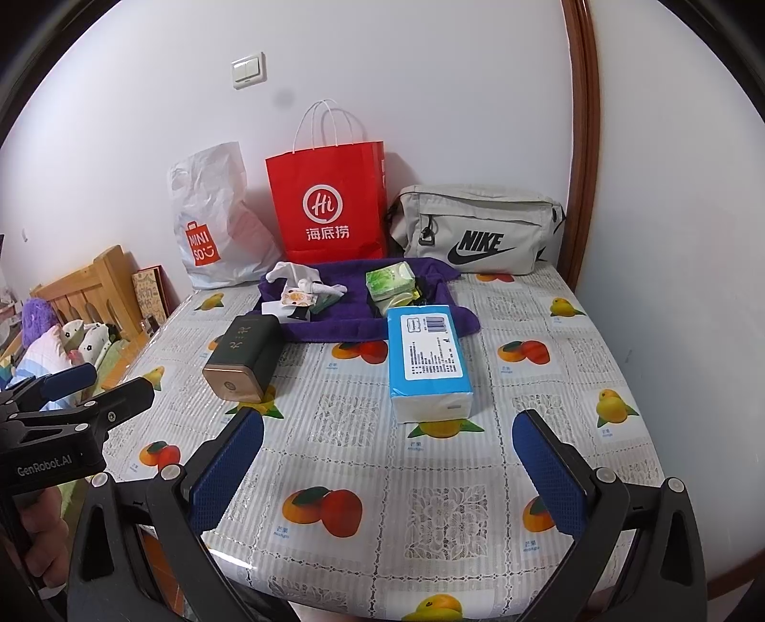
(1) If the lens is focused on the blue tissue pack near x=431, y=387, should I tell the photographer to turn the focus farther or nearer to sharpen the green tissue pack near x=394, y=279?
Solution: farther
(2) Suppose a depth sensor read the blue tissue pack near x=431, y=387 as exactly as far away as the green tissue pack near x=394, y=279, and the reading for the green tissue pack near x=394, y=279 was accurate. Was the reading for the blue tissue pack near x=431, y=387 too low or too high?
Solution: too high
(3) At the same range, which of the grey Nike bag near x=471, y=227 or the green tissue pack near x=394, y=279 would return fewer points to a depth camera?
Solution: the green tissue pack
